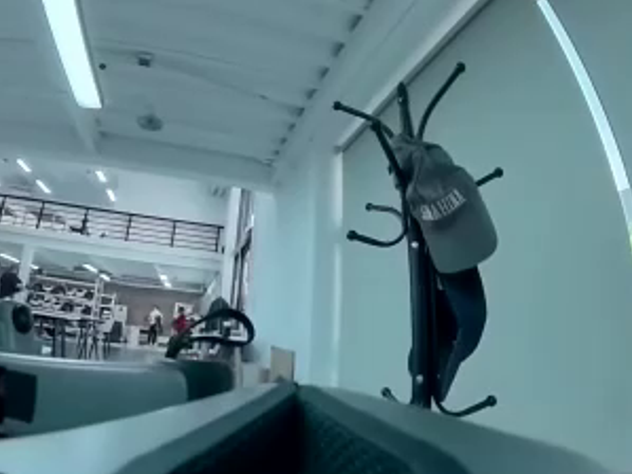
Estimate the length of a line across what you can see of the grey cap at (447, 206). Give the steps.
Real size: about 22.8 cm
Edge pixels: (419, 142), (474, 266)
Size in the image = sqrt((474 - 419)^2 + (266 - 142)^2) = 136 px
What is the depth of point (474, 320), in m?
0.496
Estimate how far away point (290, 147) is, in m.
2.945
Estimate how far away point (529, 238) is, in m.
0.965
